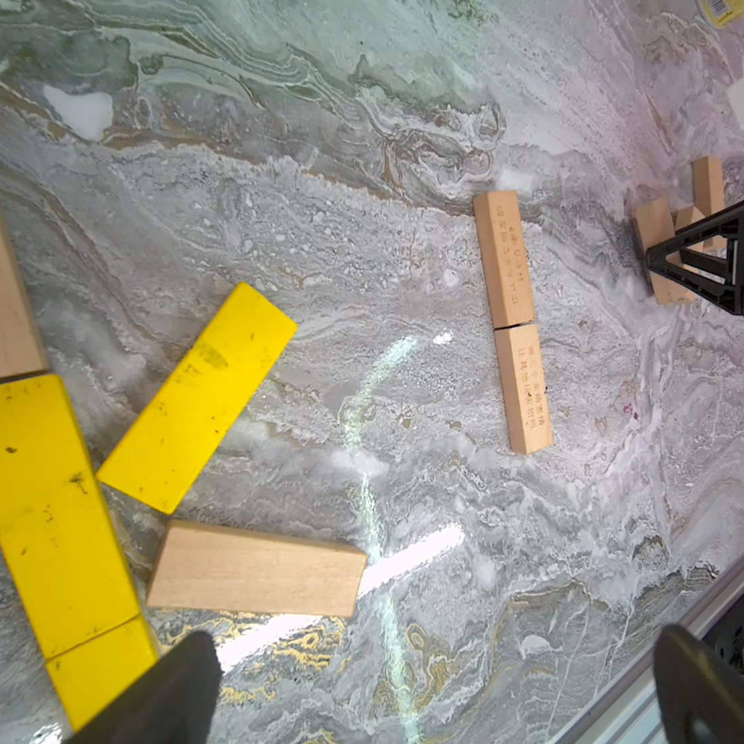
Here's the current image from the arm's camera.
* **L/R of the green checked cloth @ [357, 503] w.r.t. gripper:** No green checked cloth visible
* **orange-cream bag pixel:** No orange-cream bag in view
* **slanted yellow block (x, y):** [200, 396]
